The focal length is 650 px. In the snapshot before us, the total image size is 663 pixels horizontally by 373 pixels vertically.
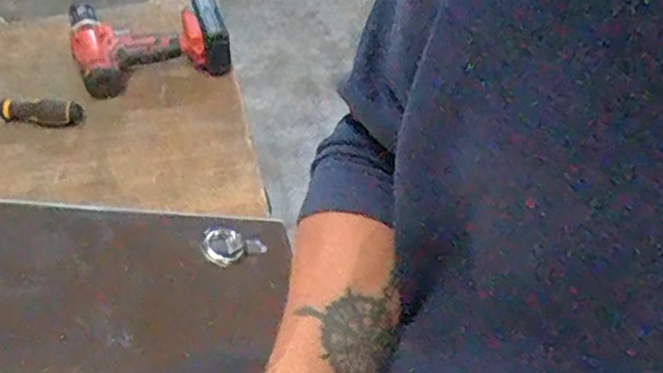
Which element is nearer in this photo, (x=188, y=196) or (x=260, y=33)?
(x=188, y=196)

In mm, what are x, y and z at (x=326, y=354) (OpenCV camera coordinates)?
(-3, 85, 327)

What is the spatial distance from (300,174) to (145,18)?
91.3 cm

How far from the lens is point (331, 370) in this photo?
12.66 inches

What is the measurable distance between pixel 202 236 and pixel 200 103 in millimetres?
318

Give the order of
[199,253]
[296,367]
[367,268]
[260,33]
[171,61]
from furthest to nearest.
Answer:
[260,33] → [171,61] → [199,253] → [367,268] → [296,367]

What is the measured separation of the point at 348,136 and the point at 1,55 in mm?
675

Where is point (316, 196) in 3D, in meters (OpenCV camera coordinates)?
(-0.010, 0.006, 0.406)

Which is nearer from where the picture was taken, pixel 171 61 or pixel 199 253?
pixel 199 253

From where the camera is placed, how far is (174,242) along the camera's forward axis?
55.6 centimetres

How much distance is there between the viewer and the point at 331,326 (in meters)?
0.336

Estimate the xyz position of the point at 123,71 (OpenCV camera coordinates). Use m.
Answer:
(-0.276, -0.155, 0.837)

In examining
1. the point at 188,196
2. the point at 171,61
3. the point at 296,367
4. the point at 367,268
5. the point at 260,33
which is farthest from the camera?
the point at 260,33

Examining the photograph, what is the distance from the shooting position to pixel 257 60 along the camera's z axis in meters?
1.989

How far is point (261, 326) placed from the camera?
0.538 meters

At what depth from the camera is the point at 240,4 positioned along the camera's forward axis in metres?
2.156

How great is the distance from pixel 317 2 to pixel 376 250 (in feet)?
6.408

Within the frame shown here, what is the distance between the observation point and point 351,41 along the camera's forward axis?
208.8 cm

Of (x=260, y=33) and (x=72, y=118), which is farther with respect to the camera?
(x=260, y=33)

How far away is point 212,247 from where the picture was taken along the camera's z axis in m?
0.568

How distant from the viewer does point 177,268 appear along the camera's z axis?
543 millimetres

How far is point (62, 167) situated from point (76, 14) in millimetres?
238
